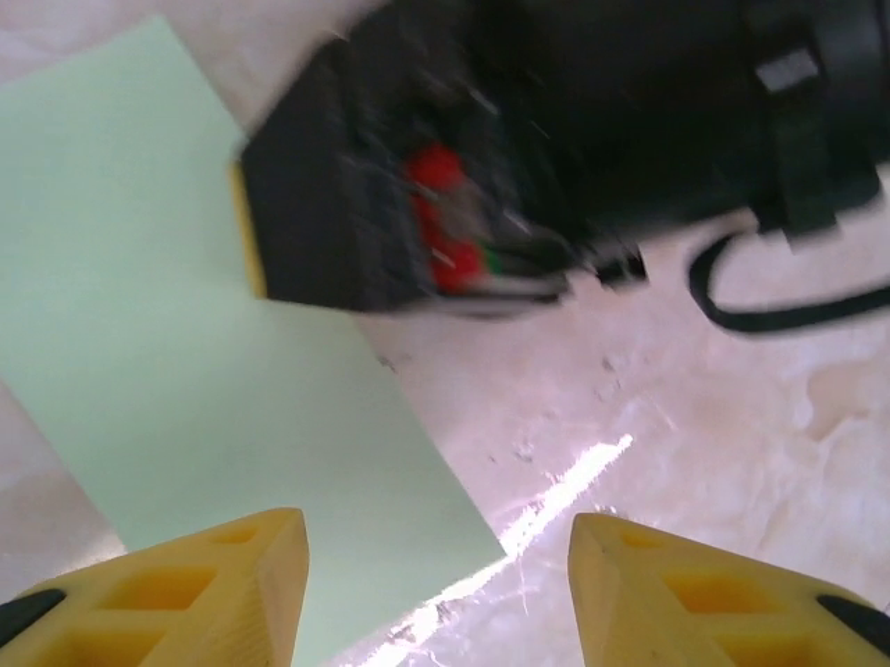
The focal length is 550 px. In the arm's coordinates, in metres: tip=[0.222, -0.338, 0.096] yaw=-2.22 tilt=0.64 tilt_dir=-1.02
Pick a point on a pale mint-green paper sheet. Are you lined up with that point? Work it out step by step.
Pale mint-green paper sheet: at (199, 403)
Where the gripper would land if lowered vertically: (370, 480)
Gap right in the image: about -0.053 m
Gap up in the image: about 0.023 m
Image right, in the arm's axes = (cos(yaw), sin(yaw)) = (cos(-2.22), sin(-2.22)) = (-0.605, -0.797)
Image up, in the arm's axes = (-sin(yaw), cos(yaw)) = (0.797, -0.605)
Move = gap right * image right + gap up * image up = -0.053 * (-0.605, -0.797) + 0.023 * (0.797, -0.605) = (0.050, 0.028) m
Target = tip + move = (0.222, -0.338) + (0.050, 0.028) = (0.272, -0.310) m
Distance to move = sqrt(0.050^2 + 0.028^2) = 0.057 m
Lined up (within 0.02 m)? 0.057 >= 0.02, so no
